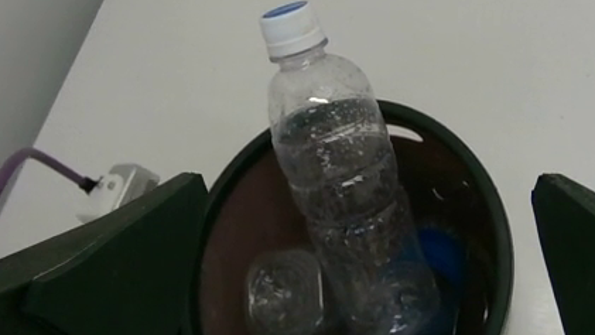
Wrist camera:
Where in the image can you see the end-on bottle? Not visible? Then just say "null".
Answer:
column 286, row 296
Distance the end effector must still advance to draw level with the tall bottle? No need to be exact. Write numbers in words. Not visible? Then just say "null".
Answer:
Eight centimetres.
